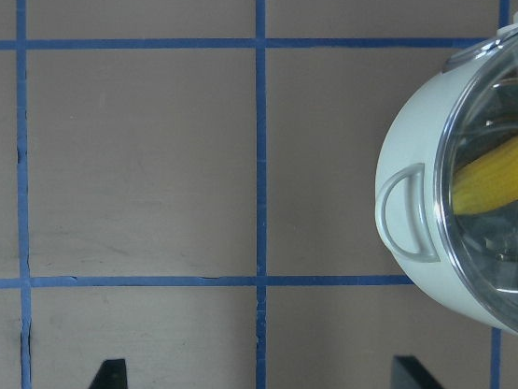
Q: Along the gripper's forward direction, how far do the fingertips have left to the lid near [477, 151]? A rough figure will do.
A: 228 millimetres
Q: Determine whether the corn is within 100 millimetres of the end-effector fingertips. (yes/no)
A: no
Q: Can you see if the lid near [477, 151] is left of the fingertips? (yes/no)
A: no
